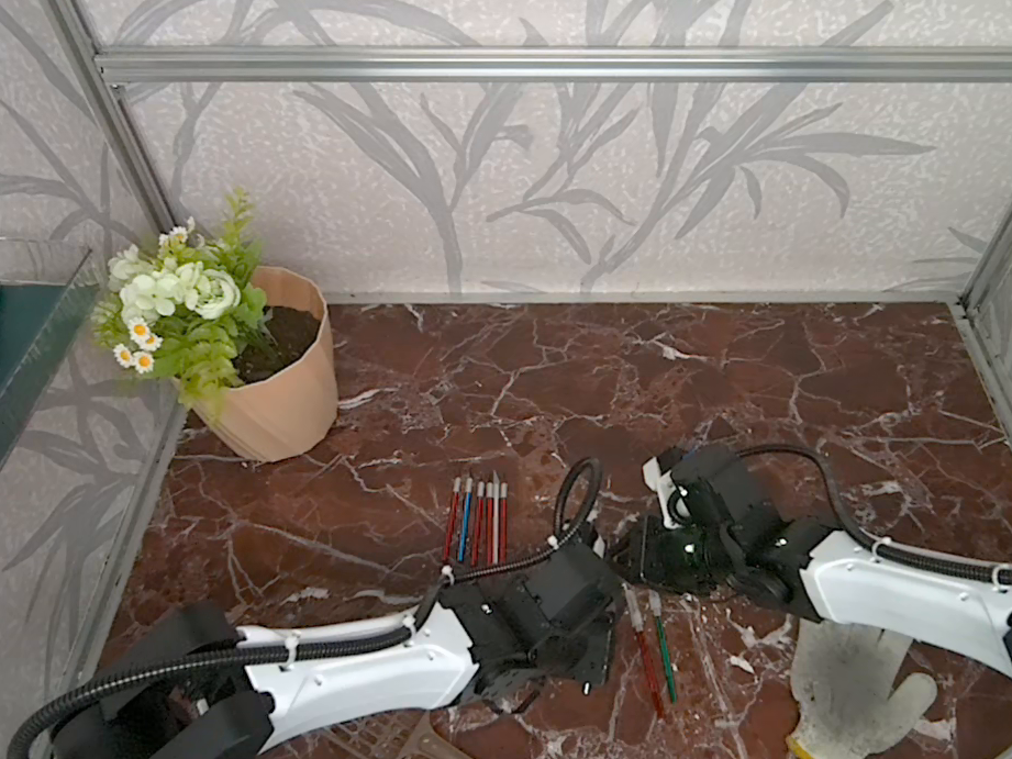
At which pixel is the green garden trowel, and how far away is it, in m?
(13, 341), 0.747 m
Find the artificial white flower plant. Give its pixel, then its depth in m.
(184, 302), 0.806 m
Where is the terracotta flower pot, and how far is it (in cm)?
(286, 395), 90.9 cm
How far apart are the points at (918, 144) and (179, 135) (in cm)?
97.1
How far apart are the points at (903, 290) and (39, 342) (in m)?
1.147
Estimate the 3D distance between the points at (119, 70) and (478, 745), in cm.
86.2
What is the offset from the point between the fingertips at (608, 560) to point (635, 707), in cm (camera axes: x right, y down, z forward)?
2.7, 14.8, -3.0
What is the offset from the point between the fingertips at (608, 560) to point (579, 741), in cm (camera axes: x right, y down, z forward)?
-3.3, 17.5, -4.9
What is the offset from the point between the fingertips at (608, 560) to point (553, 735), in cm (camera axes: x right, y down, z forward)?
-6.0, 17.0, -4.6
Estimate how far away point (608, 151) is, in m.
1.082
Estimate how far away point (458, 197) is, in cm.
113.3
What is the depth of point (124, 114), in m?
1.000
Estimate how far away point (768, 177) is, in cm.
111.4
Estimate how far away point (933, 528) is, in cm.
99.0
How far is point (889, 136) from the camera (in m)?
1.067
